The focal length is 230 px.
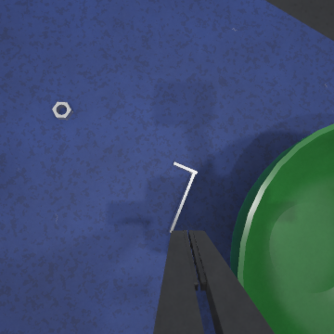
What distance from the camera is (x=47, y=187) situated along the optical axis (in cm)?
18.9

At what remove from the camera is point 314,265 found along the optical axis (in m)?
0.20

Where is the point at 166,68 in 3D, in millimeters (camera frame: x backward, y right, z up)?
(-209, 0, 87)

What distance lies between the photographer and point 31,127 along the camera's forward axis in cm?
19.2

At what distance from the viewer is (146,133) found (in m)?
0.20

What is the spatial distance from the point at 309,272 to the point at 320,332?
4.3 cm

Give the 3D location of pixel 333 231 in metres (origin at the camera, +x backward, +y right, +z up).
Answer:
(-0.206, 0.145, -0.056)

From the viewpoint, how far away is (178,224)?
19.7 cm

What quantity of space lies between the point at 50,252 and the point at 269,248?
0.588ft

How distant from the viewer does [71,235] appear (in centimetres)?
18.7

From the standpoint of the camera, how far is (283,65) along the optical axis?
0.22 meters

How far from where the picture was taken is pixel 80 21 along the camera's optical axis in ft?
0.67

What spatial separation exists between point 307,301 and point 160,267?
12.5 centimetres

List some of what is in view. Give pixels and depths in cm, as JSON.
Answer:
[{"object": "hex key", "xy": [185, 193], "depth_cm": 19.6}, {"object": "nut", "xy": [59, 107], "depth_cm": 19.3}]

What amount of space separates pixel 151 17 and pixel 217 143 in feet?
0.42
